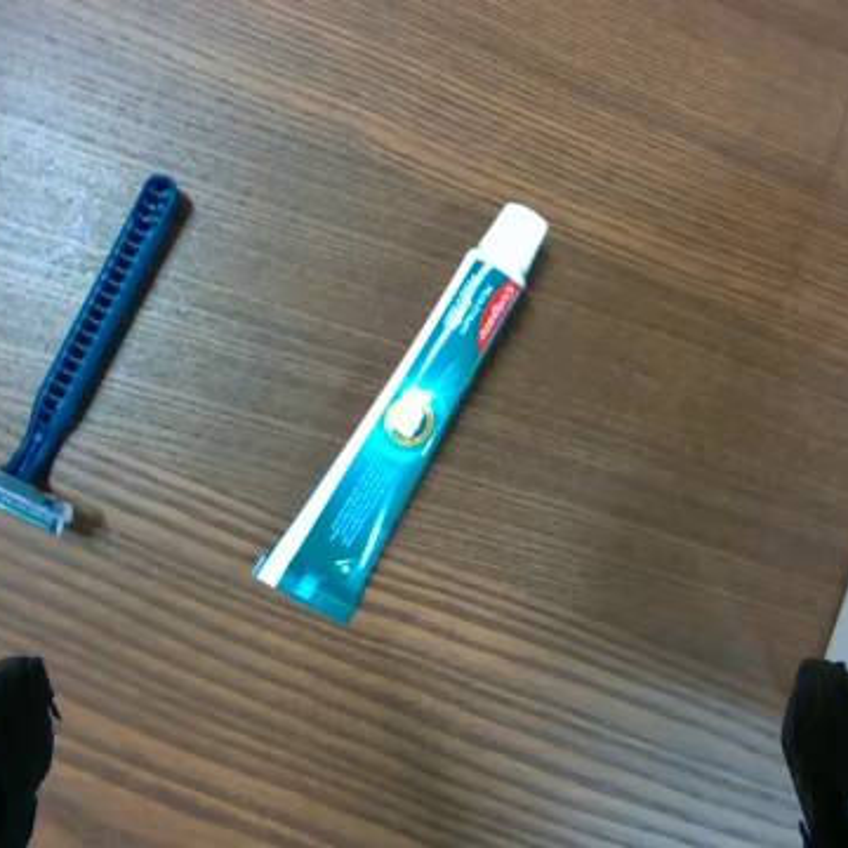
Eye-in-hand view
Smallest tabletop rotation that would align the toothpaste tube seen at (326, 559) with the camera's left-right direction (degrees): 58
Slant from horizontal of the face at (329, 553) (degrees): 14
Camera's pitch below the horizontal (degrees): 83
